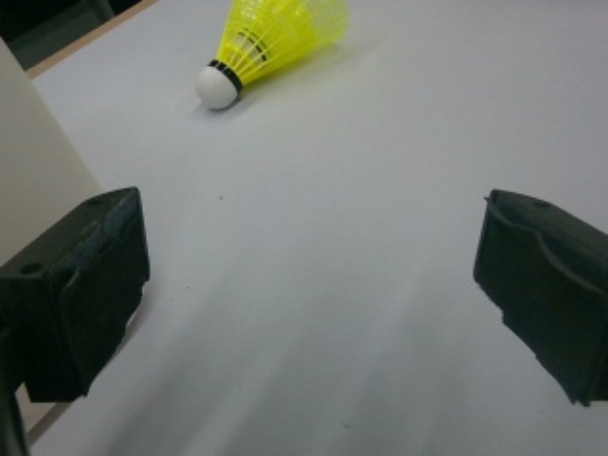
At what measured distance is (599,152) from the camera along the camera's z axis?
7.34 inches

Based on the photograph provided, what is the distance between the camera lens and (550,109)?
0.699ft

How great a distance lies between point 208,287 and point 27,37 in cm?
183.1

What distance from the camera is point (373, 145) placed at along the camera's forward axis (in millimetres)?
219

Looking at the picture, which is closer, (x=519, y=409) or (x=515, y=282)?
(x=515, y=282)

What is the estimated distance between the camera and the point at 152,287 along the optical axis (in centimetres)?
17.9

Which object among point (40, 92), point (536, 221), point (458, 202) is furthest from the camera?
point (40, 92)

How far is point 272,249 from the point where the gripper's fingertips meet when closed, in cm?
7.7

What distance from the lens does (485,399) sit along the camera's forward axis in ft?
0.41

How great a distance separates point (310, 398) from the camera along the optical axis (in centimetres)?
13.5

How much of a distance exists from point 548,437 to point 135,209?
125 millimetres

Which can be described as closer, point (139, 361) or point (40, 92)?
point (139, 361)

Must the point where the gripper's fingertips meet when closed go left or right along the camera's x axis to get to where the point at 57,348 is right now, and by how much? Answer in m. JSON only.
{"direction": "left", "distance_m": 0.041}

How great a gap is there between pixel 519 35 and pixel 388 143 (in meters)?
0.13

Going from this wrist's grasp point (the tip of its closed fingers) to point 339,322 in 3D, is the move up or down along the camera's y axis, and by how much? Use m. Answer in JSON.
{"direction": "down", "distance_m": 0.039}

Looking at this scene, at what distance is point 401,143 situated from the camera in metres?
0.21

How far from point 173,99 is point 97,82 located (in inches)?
3.97

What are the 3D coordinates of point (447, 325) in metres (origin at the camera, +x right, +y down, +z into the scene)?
(0.049, 0.034, 0.144)

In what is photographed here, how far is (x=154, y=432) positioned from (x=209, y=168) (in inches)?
5.52

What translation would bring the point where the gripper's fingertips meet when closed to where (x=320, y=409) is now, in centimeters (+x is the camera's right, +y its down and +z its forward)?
(0.5, 6.3, 2.4)

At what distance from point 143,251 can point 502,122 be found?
0.624 ft

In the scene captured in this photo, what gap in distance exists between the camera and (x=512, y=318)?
3.46 inches

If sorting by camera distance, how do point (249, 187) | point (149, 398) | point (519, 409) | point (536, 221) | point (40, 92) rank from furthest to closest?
point (40, 92), point (249, 187), point (149, 398), point (519, 409), point (536, 221)

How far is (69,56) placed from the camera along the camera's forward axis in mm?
413

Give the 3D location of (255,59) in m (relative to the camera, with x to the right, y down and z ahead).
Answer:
(-0.031, -0.107, 0.261)

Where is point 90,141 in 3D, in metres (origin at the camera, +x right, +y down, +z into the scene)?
(-0.148, -0.060, 0.278)

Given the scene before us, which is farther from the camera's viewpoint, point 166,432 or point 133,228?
point 166,432
